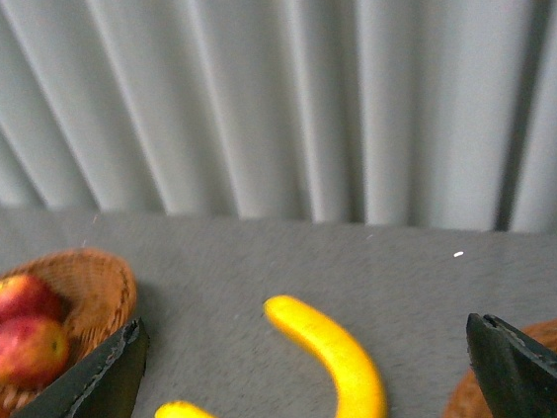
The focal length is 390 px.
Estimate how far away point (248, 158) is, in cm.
54.3
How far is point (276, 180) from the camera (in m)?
0.564
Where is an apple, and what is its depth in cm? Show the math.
Location: (23, 350)
Edge pixels: (24, 315), (24, 388)
Apparent size = 388 - 315 = 73 px
Actual size ≈ 7.0 cm
Depth = focal length · actual size / apparent size = 390 · 7.0 / 73 = 37.4 cm
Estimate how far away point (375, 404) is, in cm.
29.3
